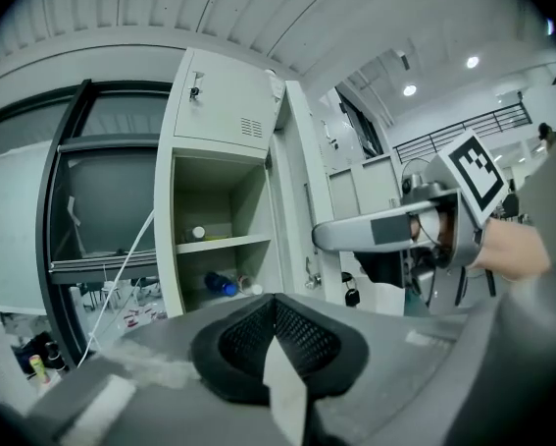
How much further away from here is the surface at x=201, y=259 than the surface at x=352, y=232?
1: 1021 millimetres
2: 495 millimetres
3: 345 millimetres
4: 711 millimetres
2

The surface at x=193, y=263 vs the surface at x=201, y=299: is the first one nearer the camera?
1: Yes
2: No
2

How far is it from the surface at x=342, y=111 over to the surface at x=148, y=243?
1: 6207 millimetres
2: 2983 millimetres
2

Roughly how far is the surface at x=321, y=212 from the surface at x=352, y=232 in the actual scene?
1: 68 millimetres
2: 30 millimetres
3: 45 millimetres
3

